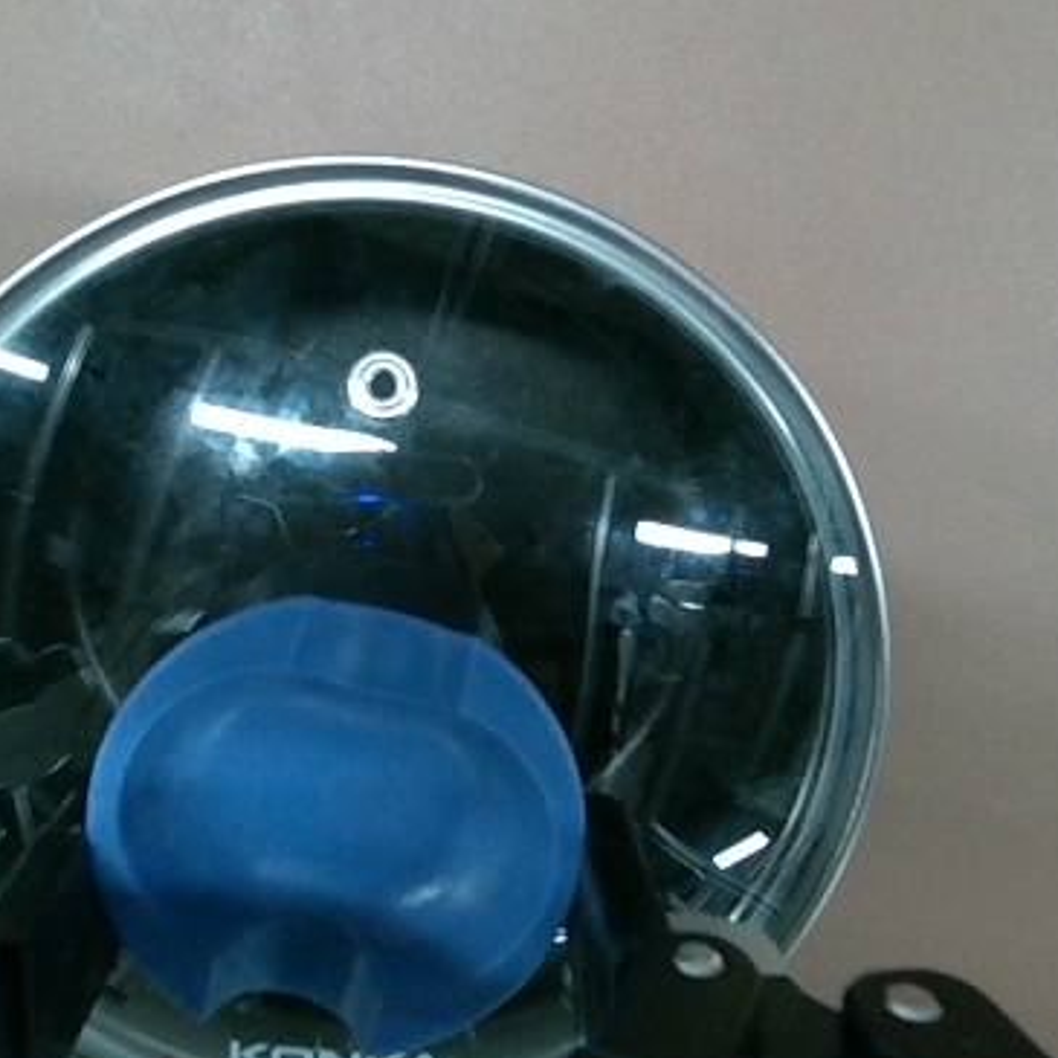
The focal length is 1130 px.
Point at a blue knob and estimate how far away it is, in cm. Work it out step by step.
Location: (343, 798)
Opposite edges: (94, 771), (579, 875)
Size in pixels = √((579 - 94)² + (875 - 771)²) = 496 px
Physical size ≈ 5.9 cm
Depth = focal length · physical size / size in pixels = 1130 · 5.9 / 496 = 13.4 cm
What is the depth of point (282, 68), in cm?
25.7
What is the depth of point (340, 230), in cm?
17.5
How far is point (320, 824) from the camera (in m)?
0.128
